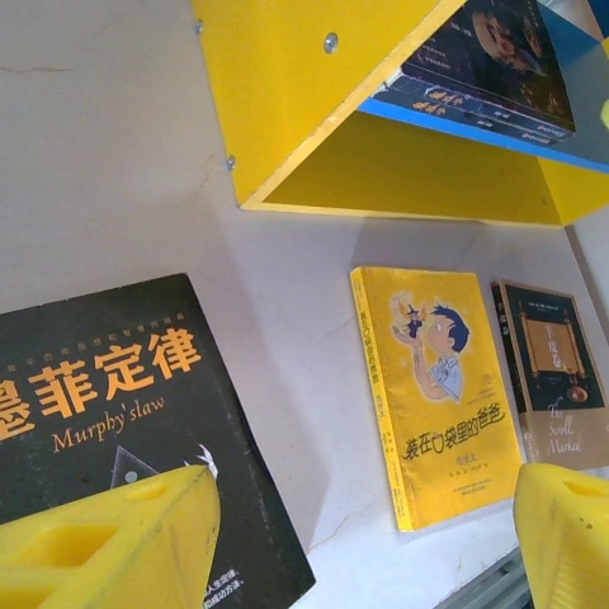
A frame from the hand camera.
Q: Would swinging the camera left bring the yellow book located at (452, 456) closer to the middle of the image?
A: No.
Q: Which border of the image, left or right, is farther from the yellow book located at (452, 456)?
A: Left.
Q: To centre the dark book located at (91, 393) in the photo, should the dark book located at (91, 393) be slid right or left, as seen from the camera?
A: Right.
